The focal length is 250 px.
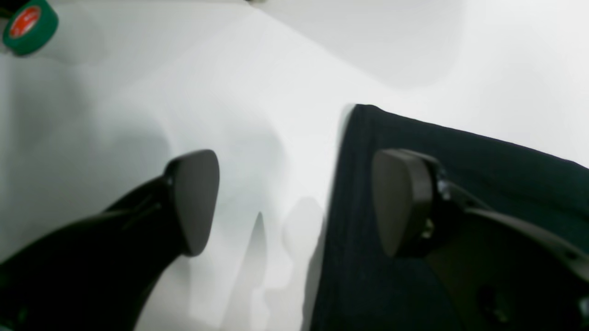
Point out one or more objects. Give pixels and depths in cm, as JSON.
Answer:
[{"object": "T-shirt", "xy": [483, 156], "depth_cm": 19.1}]

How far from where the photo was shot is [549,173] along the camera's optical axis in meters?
0.187

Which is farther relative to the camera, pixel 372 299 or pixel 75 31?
pixel 75 31

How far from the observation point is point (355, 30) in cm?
22.7

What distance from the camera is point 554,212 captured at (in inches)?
7.10

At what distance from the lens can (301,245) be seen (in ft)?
0.600

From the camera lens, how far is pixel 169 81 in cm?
22.2

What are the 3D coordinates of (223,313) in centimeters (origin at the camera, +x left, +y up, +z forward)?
(5.3, -10.1, 17.3)

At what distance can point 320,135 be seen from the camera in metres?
0.202

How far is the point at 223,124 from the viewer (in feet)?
0.687

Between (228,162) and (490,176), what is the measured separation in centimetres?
20.2

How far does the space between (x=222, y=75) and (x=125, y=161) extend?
0.354 feet

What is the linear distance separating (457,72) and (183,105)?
0.236m

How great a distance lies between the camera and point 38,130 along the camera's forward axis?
0.701ft

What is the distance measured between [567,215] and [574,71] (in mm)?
126

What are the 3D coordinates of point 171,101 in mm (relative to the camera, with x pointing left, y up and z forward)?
(111, 58, 216)
